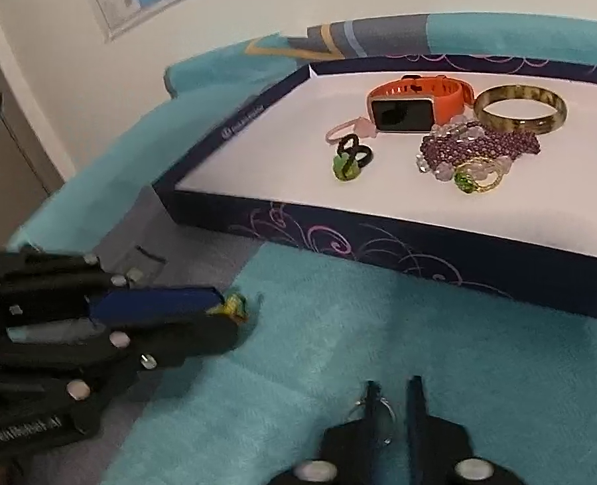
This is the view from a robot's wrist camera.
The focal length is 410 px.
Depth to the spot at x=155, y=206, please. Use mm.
307 mm
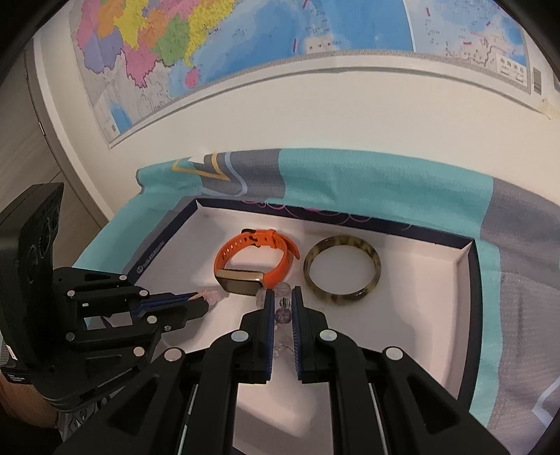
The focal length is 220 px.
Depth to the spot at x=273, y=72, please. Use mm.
182 mm
